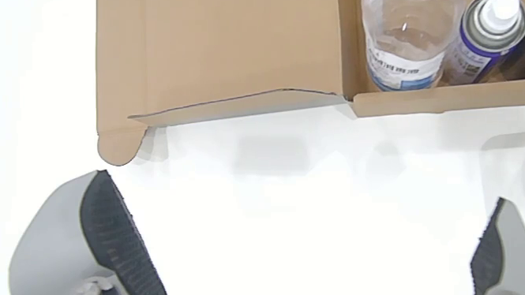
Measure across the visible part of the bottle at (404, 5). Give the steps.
Real size: about 6.4 cm
Edges: (361, 5), (465, 5)
Size in the image = 465 - 361 = 104 px
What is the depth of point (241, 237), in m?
0.390
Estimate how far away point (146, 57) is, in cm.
38.0
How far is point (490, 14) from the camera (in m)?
0.242
